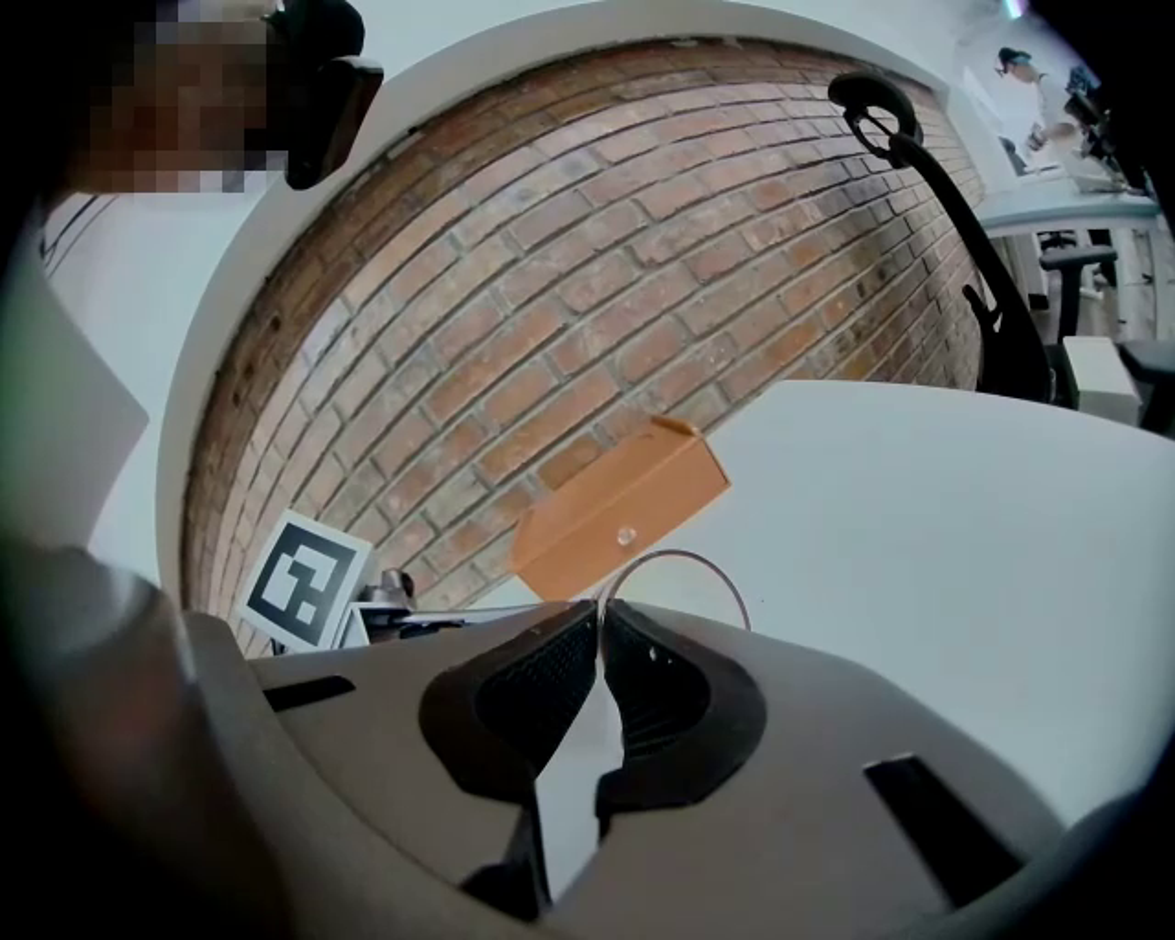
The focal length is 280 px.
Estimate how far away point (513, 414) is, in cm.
37.7
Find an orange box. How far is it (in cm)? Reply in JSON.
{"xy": [601, 520], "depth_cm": 27.3}
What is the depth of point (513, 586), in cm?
41.2
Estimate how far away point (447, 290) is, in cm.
32.2
